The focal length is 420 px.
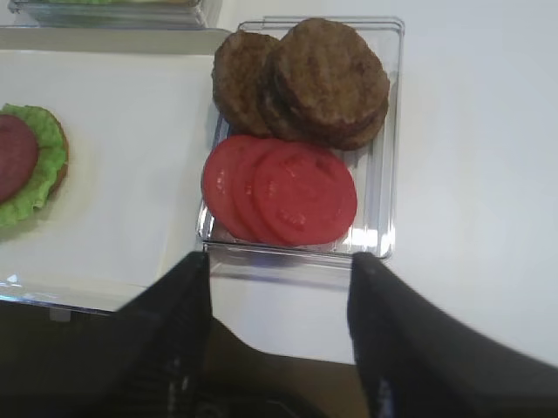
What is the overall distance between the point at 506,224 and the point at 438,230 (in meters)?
0.05

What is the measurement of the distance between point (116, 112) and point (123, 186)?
0.08 meters

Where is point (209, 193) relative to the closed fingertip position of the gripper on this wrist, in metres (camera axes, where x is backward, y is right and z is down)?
(-0.176, -0.050, -0.027)

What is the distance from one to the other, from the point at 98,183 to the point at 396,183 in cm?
25.2

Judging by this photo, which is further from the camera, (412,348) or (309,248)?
(309,248)

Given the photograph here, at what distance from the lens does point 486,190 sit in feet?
1.08

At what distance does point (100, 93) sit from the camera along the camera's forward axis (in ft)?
1.33

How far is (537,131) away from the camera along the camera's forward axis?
340 mm

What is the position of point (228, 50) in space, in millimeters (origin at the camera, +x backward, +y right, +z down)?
(-322, -40, -109)

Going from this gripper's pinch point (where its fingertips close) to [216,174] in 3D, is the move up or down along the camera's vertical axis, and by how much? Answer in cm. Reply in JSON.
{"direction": "up", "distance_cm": 4.0}

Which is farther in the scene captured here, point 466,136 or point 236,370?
point 466,136

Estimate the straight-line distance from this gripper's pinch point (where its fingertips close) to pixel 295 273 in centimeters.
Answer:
20.4

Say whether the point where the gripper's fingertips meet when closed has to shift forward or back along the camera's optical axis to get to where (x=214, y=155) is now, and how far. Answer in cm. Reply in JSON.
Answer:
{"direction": "forward", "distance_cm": 18.2}

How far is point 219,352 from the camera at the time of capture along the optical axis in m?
0.31

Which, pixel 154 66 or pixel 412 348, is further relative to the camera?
pixel 154 66

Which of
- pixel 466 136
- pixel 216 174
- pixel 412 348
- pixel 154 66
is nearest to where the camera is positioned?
pixel 412 348

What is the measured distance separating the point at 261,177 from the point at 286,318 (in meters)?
0.10

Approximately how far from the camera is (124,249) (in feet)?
1.14

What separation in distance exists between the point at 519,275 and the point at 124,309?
0.30 m

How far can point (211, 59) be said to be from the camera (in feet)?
1.32

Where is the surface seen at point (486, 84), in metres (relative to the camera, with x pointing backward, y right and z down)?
(-0.361, 0.173, -0.094)

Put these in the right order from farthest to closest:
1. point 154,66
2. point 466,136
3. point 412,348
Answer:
point 154,66, point 466,136, point 412,348

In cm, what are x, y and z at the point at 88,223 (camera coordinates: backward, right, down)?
(-35.9, -16.2, 2.3)

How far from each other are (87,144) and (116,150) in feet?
0.10

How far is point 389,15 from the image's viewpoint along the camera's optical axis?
1.311ft

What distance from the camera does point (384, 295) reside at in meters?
0.09

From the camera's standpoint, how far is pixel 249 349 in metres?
0.31
